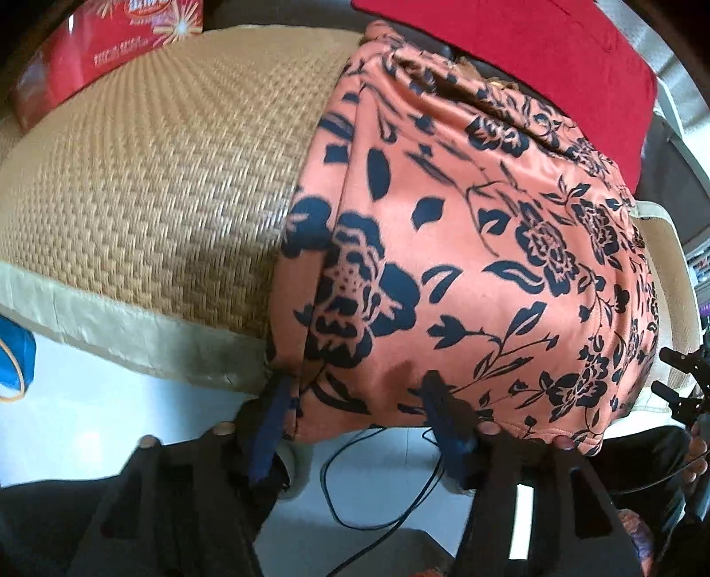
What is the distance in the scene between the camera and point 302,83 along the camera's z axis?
7.23 inches

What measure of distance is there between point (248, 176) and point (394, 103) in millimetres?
171

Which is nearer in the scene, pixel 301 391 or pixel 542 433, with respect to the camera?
pixel 301 391

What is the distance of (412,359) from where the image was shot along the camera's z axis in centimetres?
20.9

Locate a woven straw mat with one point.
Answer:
(169,187)

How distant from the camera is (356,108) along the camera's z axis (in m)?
0.181

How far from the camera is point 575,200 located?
0.894 ft

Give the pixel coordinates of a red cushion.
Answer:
[533, 58]

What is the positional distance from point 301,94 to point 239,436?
24.6cm

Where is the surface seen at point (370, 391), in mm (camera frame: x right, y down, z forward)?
(14, 69, 212)

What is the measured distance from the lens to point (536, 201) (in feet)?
0.820

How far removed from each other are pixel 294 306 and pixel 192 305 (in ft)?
0.258

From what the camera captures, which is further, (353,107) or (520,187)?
(520,187)

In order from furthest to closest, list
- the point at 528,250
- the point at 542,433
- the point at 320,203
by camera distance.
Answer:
the point at 542,433, the point at 528,250, the point at 320,203

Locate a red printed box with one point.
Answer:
[98,58]

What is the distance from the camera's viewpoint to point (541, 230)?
0.760 ft

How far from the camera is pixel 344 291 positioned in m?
0.173

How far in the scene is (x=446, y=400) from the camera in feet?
0.307

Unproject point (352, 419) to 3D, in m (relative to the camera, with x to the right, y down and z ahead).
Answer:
(-0.001, 0.100, 0.227)

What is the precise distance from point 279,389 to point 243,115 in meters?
0.199
